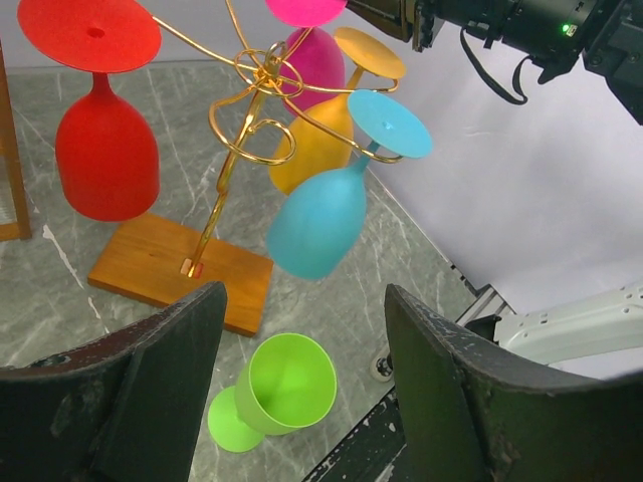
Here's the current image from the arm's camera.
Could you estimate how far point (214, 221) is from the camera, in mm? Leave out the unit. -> 458
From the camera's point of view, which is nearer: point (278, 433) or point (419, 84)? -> point (278, 433)
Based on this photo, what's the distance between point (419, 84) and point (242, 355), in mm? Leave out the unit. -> 617
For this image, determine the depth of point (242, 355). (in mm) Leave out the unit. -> 507
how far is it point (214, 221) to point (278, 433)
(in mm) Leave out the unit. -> 241
